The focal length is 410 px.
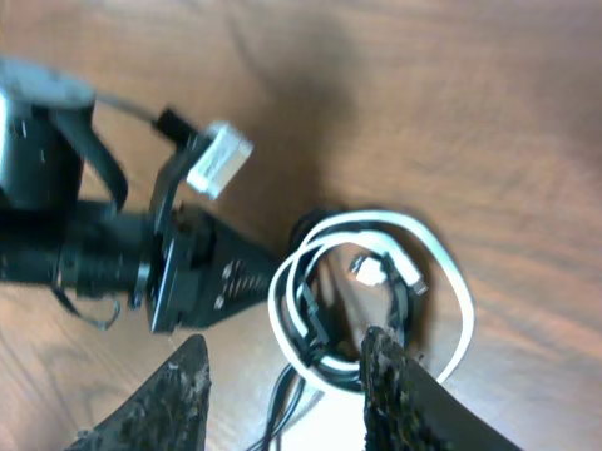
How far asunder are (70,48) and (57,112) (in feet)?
1.65

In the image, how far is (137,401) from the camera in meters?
0.06

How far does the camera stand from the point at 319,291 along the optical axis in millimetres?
313

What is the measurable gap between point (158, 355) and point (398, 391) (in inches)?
14.26

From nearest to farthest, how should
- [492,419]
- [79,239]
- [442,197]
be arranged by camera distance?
[79,239], [492,419], [442,197]

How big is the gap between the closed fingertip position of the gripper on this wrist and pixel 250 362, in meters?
0.25

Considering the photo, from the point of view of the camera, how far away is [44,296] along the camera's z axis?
49.5cm

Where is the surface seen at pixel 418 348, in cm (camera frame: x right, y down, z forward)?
(7.7, 8.1, 27.2)

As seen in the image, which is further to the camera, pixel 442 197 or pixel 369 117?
pixel 369 117

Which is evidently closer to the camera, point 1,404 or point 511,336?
point 511,336

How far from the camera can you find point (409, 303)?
10.60 inches

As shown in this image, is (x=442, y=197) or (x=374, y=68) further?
(x=374, y=68)

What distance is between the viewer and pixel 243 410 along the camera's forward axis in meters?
0.33

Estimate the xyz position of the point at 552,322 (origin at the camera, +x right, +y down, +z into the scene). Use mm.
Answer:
(143, 55, 240)

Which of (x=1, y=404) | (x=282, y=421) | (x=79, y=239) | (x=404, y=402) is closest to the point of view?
(x=404, y=402)

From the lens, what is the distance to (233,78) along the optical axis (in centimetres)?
40.1

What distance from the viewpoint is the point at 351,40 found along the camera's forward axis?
1.118 feet

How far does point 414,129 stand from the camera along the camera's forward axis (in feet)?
0.98

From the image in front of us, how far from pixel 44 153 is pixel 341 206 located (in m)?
0.20

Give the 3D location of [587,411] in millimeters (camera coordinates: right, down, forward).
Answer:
(152, 99, 226)

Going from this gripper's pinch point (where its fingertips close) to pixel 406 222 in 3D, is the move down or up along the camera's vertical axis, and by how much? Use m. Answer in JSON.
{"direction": "up", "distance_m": 0.037}

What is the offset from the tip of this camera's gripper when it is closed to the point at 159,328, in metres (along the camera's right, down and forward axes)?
(-0.082, 0.031, 0.156)

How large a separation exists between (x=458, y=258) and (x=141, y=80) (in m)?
0.41

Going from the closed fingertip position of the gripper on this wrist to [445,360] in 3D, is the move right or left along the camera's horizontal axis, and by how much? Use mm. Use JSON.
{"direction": "right", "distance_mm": 98}

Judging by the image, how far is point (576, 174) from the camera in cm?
24.8

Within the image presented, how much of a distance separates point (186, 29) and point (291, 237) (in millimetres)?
291

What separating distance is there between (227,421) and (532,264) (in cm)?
25.5
